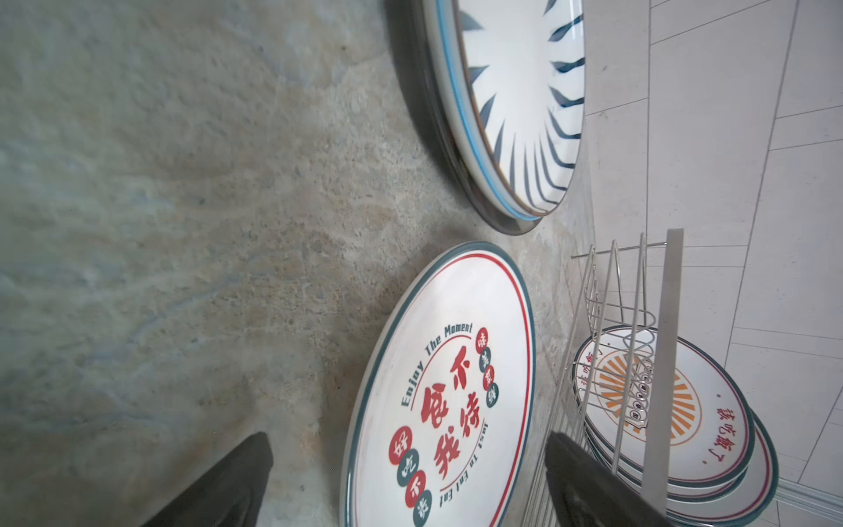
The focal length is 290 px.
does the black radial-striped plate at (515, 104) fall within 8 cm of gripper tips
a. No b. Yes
a

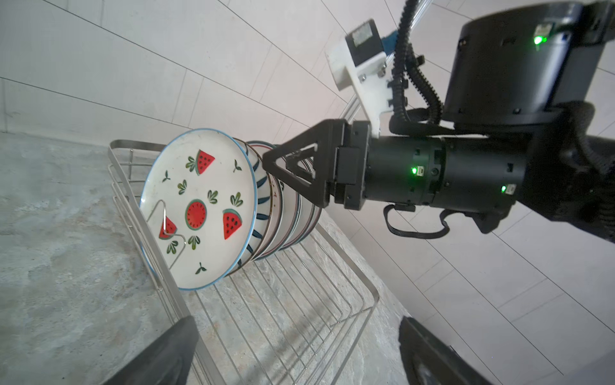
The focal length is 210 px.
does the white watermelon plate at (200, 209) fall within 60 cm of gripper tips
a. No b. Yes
b

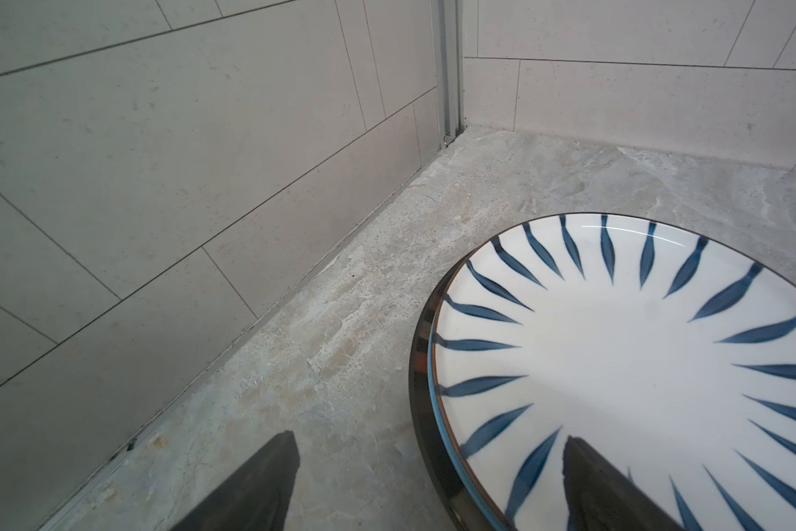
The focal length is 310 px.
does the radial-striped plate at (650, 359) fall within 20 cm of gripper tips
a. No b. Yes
b

